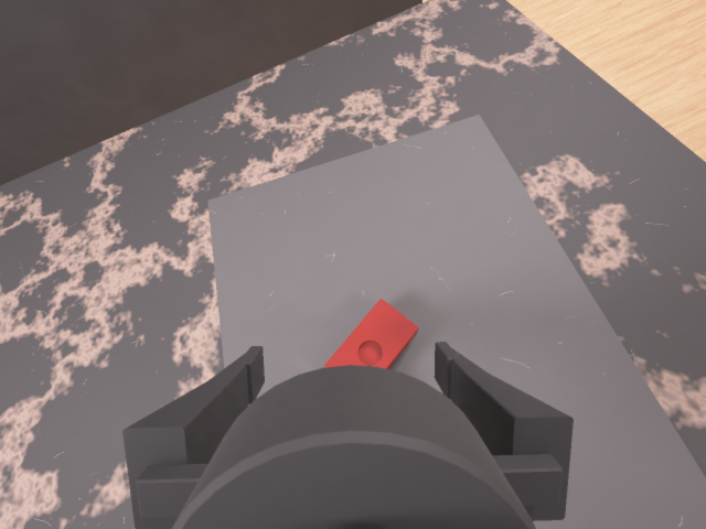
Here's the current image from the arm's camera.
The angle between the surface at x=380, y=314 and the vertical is 90 degrees.
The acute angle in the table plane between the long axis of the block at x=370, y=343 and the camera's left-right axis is 49 degrees.
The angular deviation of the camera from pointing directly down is 24 degrees.
